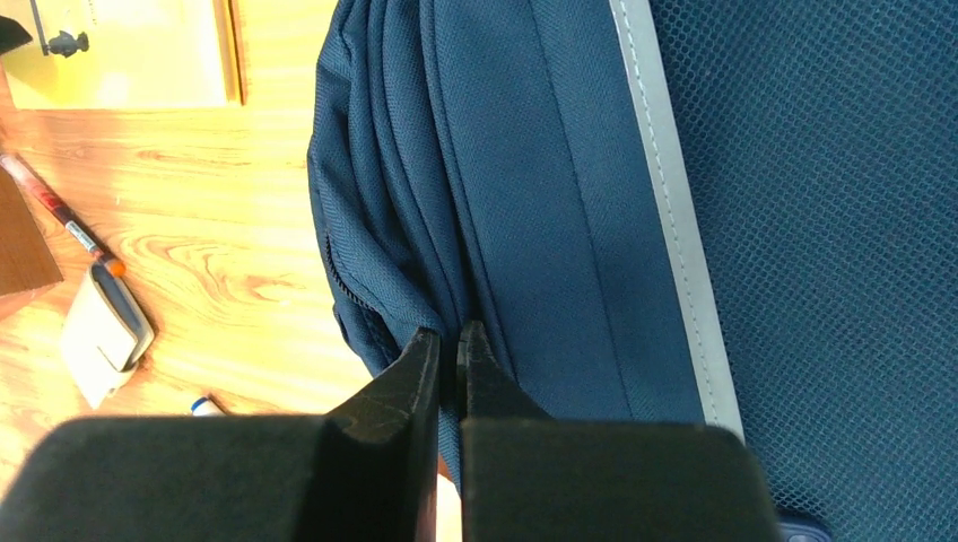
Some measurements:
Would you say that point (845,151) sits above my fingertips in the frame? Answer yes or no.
Yes.
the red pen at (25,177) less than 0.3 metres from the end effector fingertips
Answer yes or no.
No.
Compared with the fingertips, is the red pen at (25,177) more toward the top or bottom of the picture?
Top.
